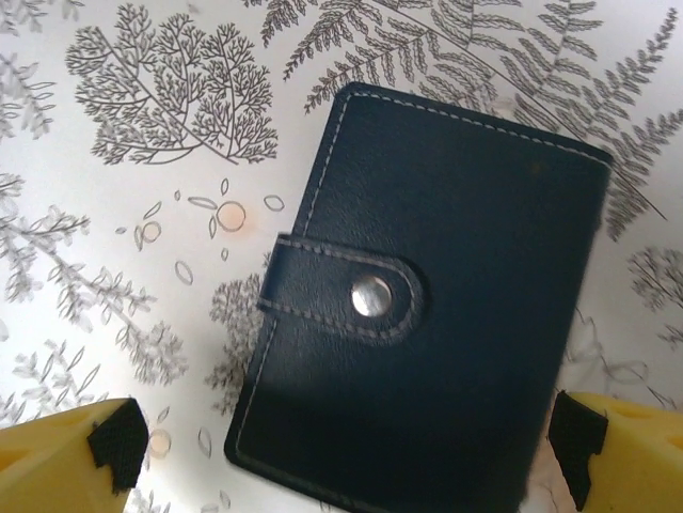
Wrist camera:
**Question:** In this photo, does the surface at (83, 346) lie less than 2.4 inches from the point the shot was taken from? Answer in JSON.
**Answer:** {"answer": false}

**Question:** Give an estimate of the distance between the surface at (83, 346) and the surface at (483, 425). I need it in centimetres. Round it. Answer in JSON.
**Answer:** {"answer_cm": 12}

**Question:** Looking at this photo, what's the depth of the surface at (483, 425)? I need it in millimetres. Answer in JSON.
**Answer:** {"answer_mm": 102}

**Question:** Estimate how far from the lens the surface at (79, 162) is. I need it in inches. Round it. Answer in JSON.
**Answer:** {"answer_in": 5}

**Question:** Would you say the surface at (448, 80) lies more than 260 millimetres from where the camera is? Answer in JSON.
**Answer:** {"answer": false}

